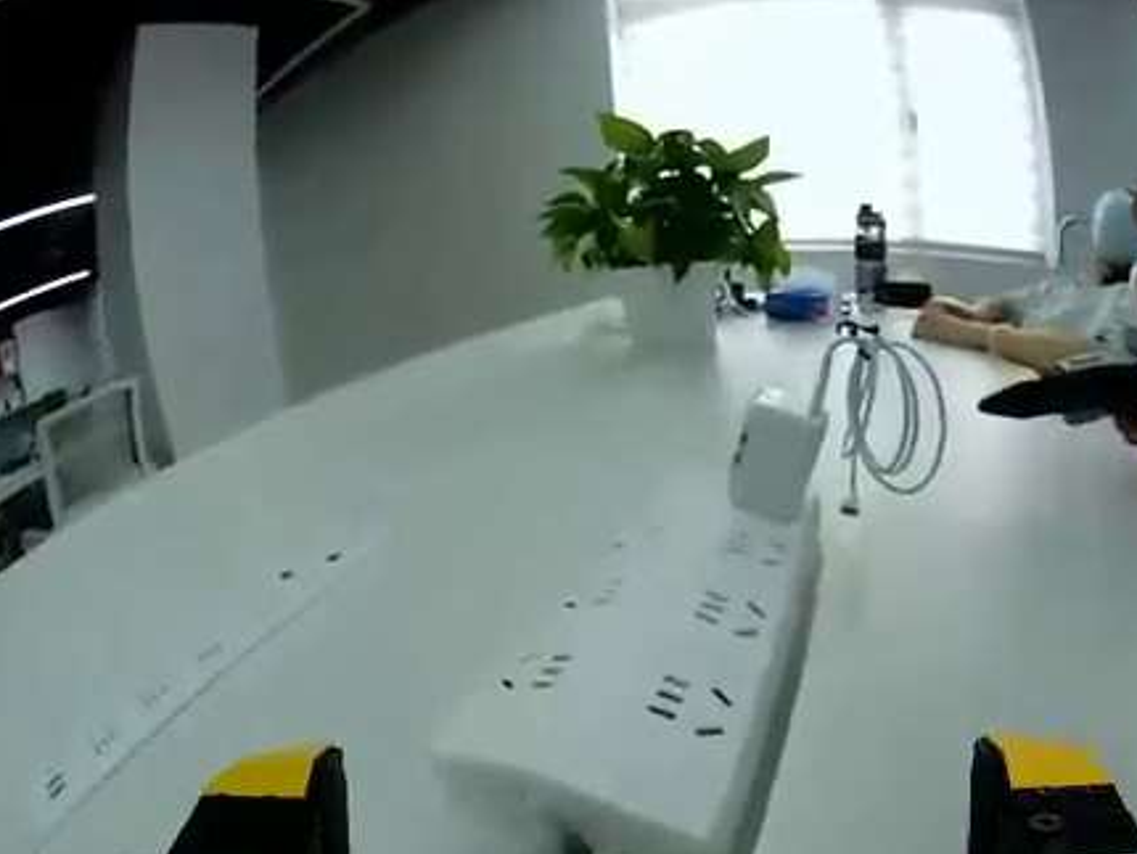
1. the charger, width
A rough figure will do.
Something like 4 cm.
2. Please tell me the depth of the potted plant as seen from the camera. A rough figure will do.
Maybe 67 cm.
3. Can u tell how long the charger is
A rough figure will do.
5 cm or so.
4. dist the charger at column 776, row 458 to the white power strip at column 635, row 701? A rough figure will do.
Around 13 cm, point to point.
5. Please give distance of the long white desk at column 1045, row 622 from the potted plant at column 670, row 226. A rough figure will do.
approx 64 cm
